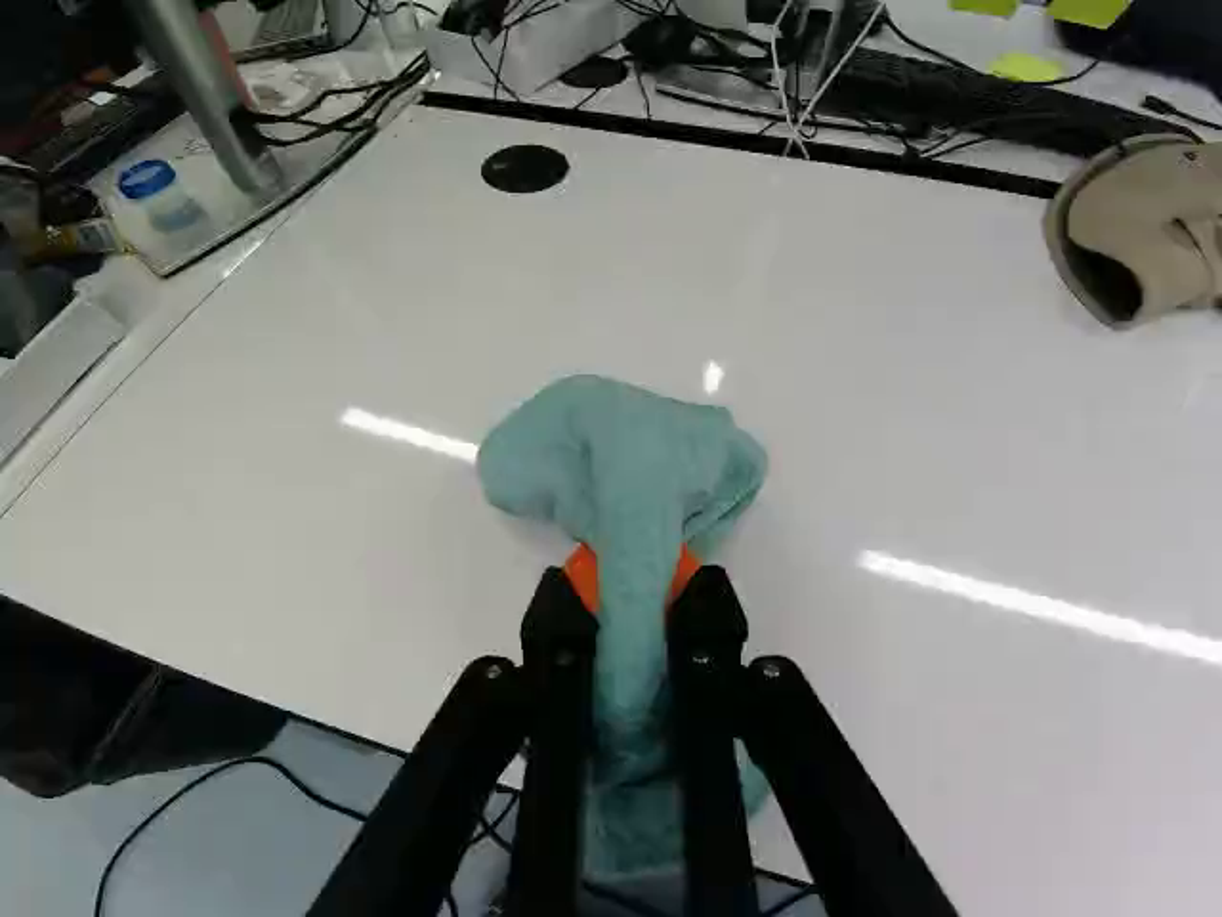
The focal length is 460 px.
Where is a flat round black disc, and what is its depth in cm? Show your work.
Position in the image: (526, 169)
Edges: (482, 170), (568, 170)
Apparent size = 568 - 482 = 86 px
Physical size ≈ 8.8 cm
Depth = focal length * physical size / apparent size = 460 * 8.8 / 86 = 47.1 cm
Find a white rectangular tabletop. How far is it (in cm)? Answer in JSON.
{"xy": [898, 421], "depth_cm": 31.6}
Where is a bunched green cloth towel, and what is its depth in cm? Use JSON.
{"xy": [615, 459], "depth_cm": 15.1}
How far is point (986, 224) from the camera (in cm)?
42.4
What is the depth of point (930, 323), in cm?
36.1
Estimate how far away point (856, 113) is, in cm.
48.8
